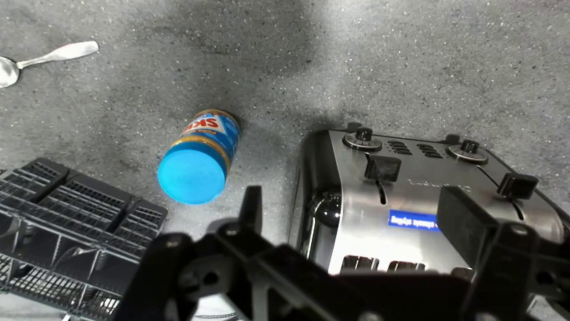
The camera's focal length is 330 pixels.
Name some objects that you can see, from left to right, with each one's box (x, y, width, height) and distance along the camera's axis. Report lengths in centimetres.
1. silver spoon: [0, 41, 99, 47], 42.2 cm
2. black dish rack: [0, 158, 167, 163], 42.7 cm
3. silver toaster: [289, 127, 278, 151], 30.6 cm

